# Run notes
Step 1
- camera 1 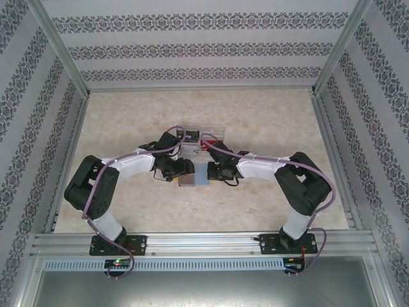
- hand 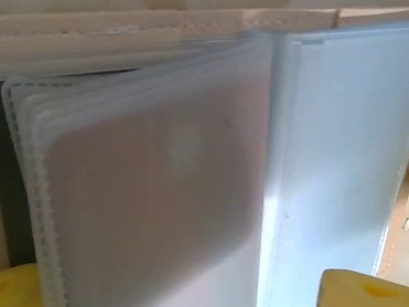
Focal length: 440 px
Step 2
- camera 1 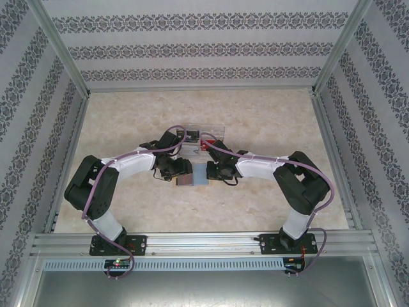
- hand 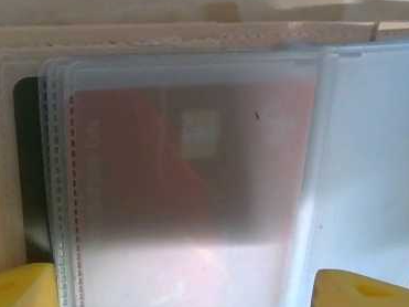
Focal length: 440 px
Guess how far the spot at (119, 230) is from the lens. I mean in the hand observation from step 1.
8.4 centimetres.
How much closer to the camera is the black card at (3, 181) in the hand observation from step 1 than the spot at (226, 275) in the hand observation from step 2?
3.0 centimetres.
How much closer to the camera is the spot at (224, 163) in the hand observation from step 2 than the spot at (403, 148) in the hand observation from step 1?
4.2 centimetres.
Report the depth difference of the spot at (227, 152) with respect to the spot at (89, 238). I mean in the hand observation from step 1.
2.1 centimetres.
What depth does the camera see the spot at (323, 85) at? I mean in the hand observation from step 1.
11.1 centimetres.
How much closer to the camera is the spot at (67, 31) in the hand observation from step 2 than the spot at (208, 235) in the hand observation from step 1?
2.1 centimetres.
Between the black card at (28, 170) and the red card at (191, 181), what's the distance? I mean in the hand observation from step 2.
3.5 centimetres.
